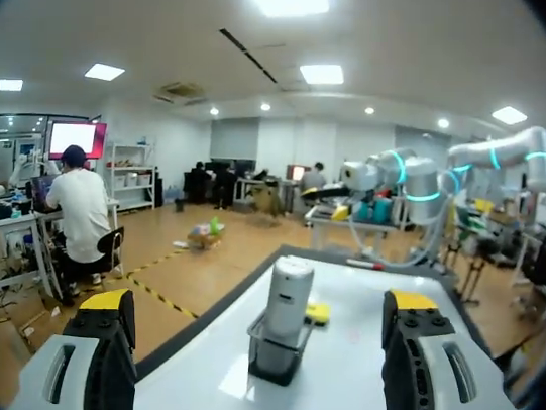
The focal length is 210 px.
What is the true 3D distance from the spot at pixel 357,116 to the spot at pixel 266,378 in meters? Looks like 5.05 meters.
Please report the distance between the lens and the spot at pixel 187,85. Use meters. About 3.30 meters from the camera.
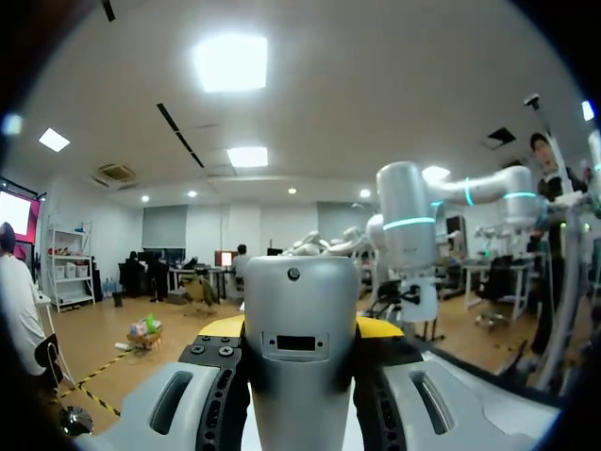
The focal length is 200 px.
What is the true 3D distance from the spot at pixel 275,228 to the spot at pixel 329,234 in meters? Looks like 1.33 meters.
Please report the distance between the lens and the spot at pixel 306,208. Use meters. About 4.89 meters from the camera.
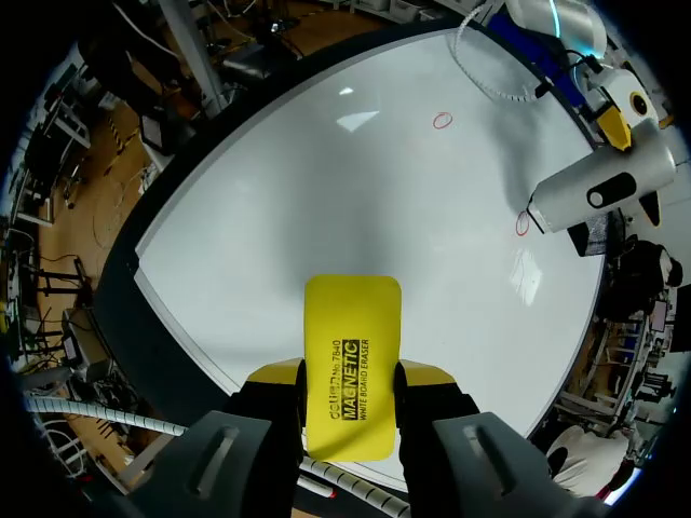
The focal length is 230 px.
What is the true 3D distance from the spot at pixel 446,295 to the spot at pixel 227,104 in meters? Looks like 1.02 meters.
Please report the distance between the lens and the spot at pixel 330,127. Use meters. About 0.20 meters from the camera.
